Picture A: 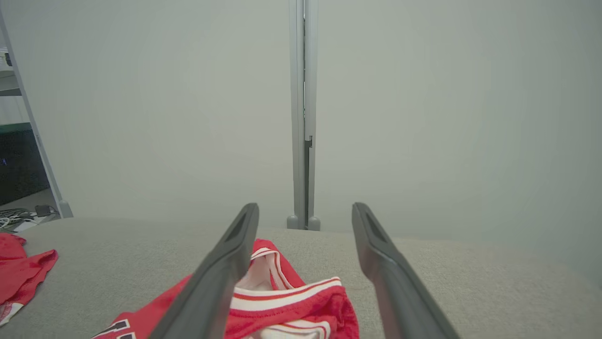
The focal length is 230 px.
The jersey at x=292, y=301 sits 187 mm from the camera.
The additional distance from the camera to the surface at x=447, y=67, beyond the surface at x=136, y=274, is 236 mm.
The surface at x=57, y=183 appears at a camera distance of 875 mm.
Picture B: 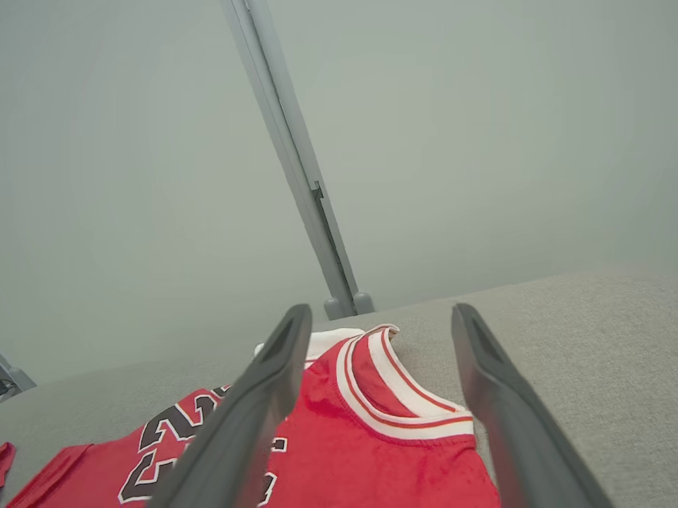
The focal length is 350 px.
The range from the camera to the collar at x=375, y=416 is 266 mm.
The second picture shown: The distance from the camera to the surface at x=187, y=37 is 642 mm.
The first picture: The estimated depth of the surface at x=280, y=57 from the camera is 617 mm.
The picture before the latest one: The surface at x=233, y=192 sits 766 mm from the camera.
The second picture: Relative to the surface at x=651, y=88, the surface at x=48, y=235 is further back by 305 mm.
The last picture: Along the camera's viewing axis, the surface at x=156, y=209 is 770 mm out.
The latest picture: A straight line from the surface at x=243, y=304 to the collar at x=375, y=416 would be 620 mm long.
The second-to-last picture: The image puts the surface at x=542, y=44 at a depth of 482 mm.
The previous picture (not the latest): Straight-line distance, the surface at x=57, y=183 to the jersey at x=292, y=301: 1177 mm.
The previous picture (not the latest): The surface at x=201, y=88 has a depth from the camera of 675 mm.
